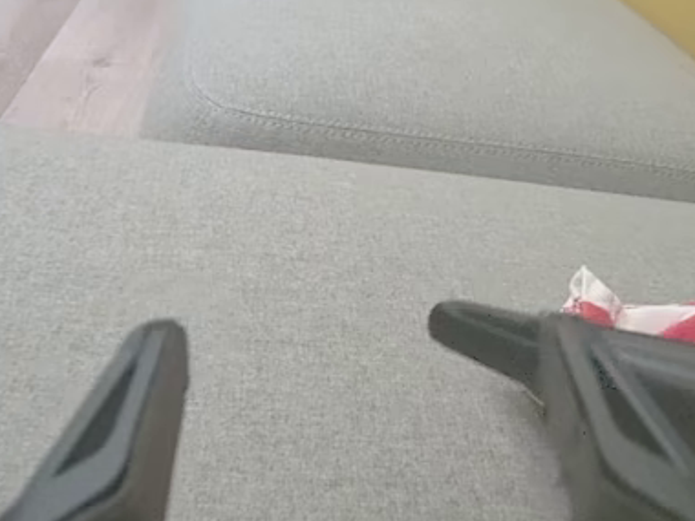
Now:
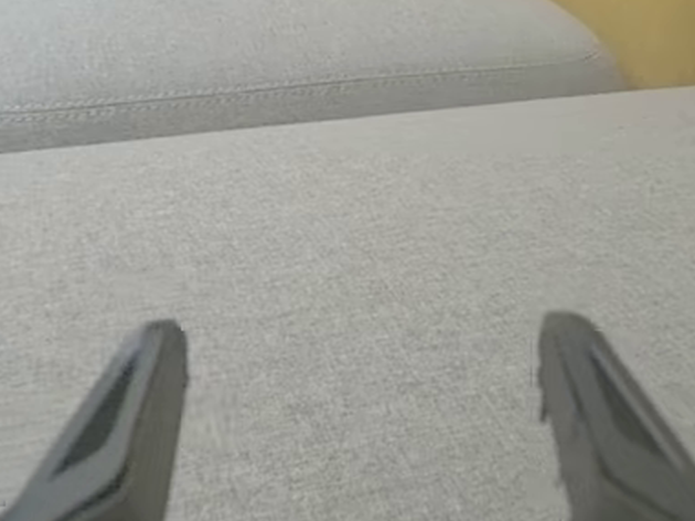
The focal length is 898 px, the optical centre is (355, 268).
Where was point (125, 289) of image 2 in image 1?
[406, 285]
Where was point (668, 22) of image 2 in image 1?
out of view
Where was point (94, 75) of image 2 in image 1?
[354, 103]
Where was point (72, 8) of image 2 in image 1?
[342, 41]
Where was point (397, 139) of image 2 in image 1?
[624, 217]
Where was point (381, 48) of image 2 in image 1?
[603, 132]
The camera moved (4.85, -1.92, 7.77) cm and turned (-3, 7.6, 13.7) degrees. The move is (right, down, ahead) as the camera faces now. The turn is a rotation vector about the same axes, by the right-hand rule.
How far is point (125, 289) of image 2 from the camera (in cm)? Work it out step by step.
In image 1: (406, 285)
Lens distortion: small
Without the rotation = (406, 285) rotated by (3, -7.6, -13.7) degrees = (285, 240)
Parallax in x = 285 - 125 = 160 px
Pixels from centre = 285 - 355 = -70 px
Depth = (focal length * move right - pixels from centre * move ahead) / parallax = (898 * 4.85 - (-70) * 7.77) / 160 = (4355.3 - (-543.9)) / 160 = 4899.2 / 160 = 30.6 cm
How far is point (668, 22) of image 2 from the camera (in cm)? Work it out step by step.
In image 1: out of view, so can't triangulate
Depth: about 72.0 cm
